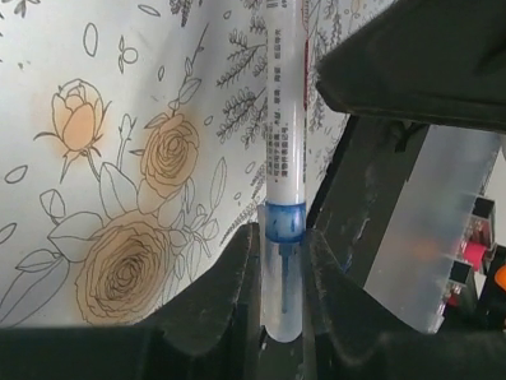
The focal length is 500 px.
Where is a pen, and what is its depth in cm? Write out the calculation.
Position in the image: (291, 207)
Edge pixels: (267, 103), (306, 104)
Size in pixels = √((306 - 267)² + (104 - 103)²) = 39 px
True size ≈ 1.1 cm
Depth = focal length · true size / size in pixels = 500 · 1.1 / 39 = 14.1 cm
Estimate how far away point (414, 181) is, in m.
0.435
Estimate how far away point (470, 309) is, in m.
0.925
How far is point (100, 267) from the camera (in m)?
0.154
